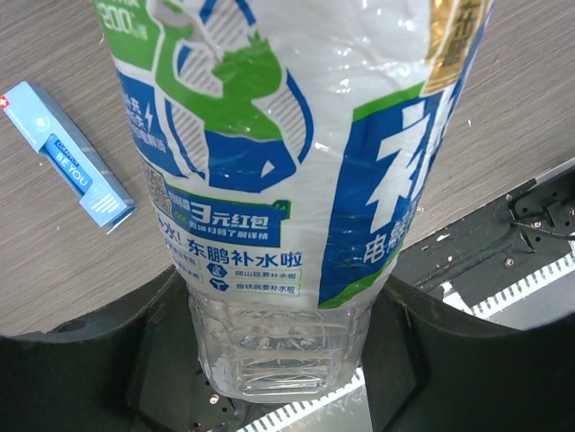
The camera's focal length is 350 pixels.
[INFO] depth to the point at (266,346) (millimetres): 100
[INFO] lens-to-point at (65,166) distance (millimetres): 370
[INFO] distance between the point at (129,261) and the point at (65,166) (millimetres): 122
